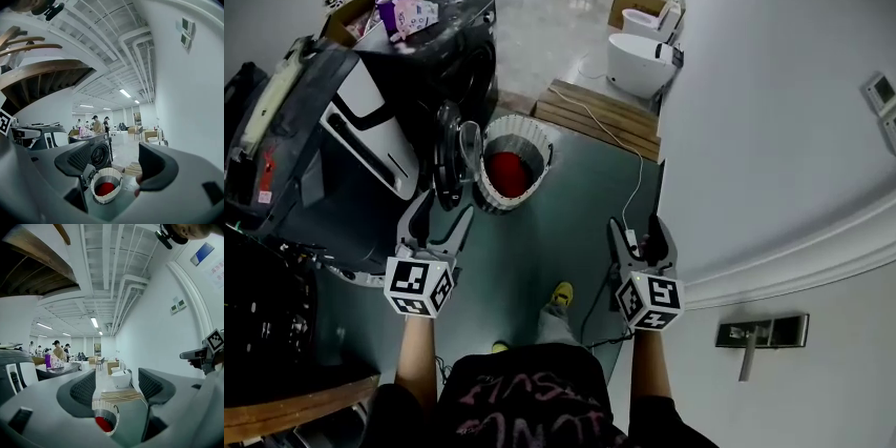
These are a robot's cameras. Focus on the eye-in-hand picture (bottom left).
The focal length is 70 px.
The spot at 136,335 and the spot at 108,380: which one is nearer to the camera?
spot at 136,335
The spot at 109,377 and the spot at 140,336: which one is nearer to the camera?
spot at 140,336
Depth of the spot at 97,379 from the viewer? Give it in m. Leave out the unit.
2.57
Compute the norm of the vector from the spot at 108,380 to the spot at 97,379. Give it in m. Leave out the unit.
0.50
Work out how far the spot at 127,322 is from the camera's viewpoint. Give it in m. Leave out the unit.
2.48
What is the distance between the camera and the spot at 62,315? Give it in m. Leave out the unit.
2.71
